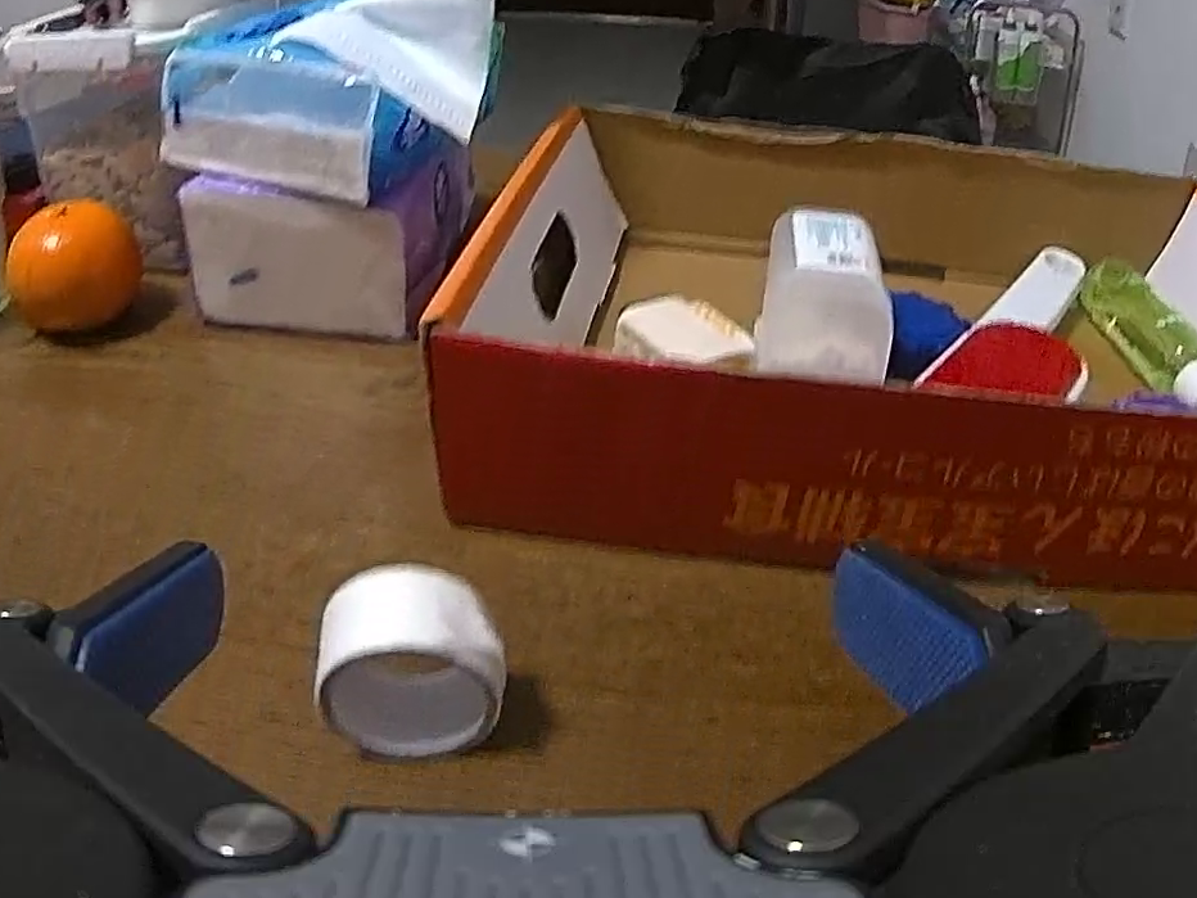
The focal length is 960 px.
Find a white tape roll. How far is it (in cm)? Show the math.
Location: (410, 671)
Opposite edges: (317, 662), (505, 662)
Size in the image = 505 − 317 = 188 px
Real size ≈ 4.3 cm
Depth = focal length × real size ÷ size in the image = 960 × 4.3 ÷ 188 = 22.0 cm
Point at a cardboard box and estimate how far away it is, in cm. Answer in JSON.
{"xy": [574, 440], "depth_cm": 27.3}
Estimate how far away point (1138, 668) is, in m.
0.081
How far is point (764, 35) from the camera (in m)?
1.455
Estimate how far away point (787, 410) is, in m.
0.253
